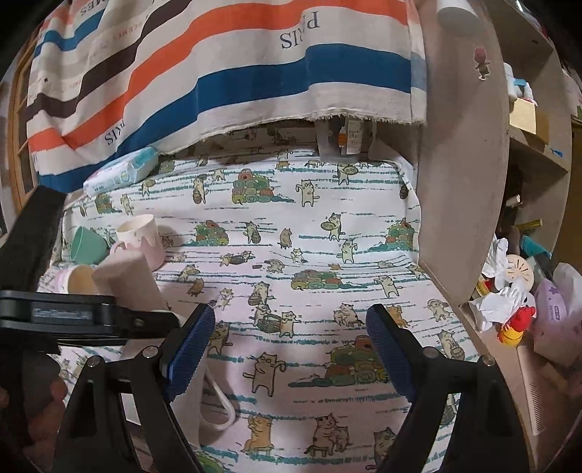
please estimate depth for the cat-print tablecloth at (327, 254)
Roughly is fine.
~17 in
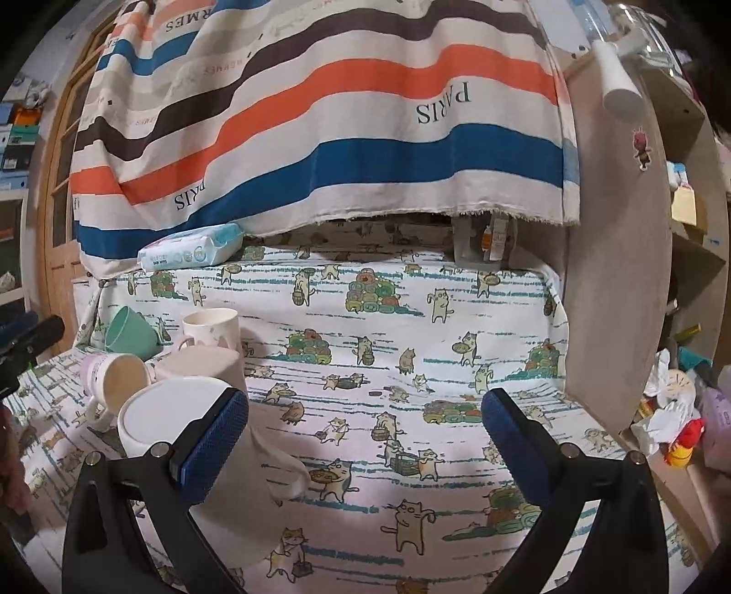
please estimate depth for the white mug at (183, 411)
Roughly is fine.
~5 in
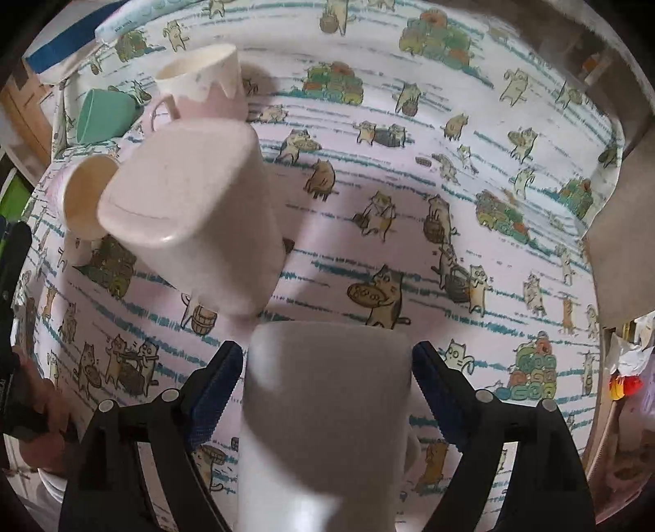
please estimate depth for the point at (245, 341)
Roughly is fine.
~6 in
